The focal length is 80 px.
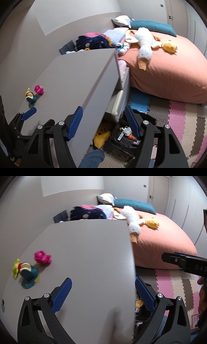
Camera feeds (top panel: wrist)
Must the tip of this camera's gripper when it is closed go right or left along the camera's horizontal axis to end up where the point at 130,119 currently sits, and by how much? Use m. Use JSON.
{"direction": "right", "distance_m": 0.032}

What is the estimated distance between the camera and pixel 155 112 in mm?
754

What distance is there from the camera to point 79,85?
24.6cm

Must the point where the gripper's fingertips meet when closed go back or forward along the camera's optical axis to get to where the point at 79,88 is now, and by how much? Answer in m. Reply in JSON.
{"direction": "forward", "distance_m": 0.109}

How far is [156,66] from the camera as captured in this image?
0.60 m

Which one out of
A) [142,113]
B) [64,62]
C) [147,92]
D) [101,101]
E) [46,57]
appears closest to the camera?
[101,101]

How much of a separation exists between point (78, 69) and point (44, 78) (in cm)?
25.8

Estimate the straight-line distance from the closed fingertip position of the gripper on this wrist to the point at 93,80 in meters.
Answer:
0.13

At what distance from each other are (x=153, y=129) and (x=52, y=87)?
1.154 ft

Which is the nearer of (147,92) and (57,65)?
(57,65)

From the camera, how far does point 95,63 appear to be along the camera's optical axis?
297 mm

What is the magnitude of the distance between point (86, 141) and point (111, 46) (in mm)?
669

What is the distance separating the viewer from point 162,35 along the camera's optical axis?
92.7cm

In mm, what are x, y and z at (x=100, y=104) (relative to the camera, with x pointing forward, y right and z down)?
(290, -14, 64)

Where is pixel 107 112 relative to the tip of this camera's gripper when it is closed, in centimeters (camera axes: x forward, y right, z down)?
(37.7, 2.2, 13.2)

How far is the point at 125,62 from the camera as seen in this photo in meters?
0.69

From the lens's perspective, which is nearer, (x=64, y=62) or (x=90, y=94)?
(x=90, y=94)

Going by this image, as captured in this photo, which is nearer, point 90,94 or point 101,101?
point 90,94

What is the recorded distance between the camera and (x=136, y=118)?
0.08 metres

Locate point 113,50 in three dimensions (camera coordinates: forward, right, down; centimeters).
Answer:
(32.2, 4.0, -15.7)

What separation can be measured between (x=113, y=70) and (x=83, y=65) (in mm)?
138

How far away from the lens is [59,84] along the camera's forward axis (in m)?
0.28

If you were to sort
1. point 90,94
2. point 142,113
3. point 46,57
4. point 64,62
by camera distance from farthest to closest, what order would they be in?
point 142,113 → point 46,57 → point 64,62 → point 90,94

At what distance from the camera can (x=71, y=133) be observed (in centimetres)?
6.9

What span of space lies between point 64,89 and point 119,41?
2.611ft

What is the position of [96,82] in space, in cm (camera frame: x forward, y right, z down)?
(23.8, -2.4, -1.2)

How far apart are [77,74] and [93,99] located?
11.7 cm
